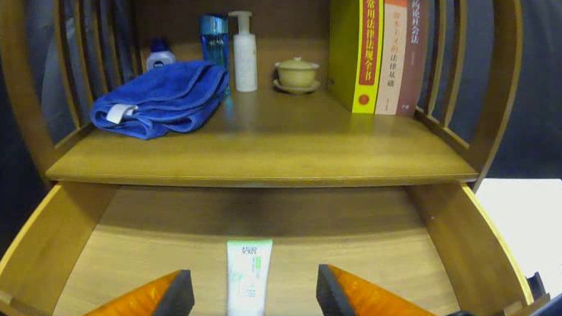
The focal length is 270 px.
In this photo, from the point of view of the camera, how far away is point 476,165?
28.2cm

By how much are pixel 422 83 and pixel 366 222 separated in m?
0.292

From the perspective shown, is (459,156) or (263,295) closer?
(263,295)

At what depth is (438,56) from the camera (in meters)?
0.348

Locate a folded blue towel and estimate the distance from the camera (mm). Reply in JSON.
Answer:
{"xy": [162, 98], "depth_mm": 346}

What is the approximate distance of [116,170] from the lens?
271mm

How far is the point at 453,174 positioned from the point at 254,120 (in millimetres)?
292

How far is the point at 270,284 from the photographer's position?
11.48 inches

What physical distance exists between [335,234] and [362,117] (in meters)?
0.216

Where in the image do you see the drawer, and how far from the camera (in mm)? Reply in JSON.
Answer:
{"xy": [50, 249], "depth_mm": 229}

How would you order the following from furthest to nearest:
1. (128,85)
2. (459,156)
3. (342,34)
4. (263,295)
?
1. (342,34)
2. (128,85)
3. (459,156)
4. (263,295)

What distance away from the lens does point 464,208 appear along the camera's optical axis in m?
0.276

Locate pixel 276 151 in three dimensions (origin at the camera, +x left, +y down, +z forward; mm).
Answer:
(5, -8, 318)

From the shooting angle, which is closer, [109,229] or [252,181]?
[252,181]

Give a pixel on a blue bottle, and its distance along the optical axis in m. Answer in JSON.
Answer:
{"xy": [213, 37], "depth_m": 0.483}

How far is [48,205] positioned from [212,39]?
1.472ft

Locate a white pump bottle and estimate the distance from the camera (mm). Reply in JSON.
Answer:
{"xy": [245, 52], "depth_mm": 528}

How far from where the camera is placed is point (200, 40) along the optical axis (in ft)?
1.779

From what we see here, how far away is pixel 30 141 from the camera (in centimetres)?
23.0

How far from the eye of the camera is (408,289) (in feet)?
0.908

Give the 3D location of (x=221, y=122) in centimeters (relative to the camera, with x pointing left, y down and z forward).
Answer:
(8.9, -6.3, 39.8)

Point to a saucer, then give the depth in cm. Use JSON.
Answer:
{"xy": [295, 90], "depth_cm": 53.0}

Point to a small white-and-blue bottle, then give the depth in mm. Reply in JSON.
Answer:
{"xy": [159, 56], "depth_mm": 510}
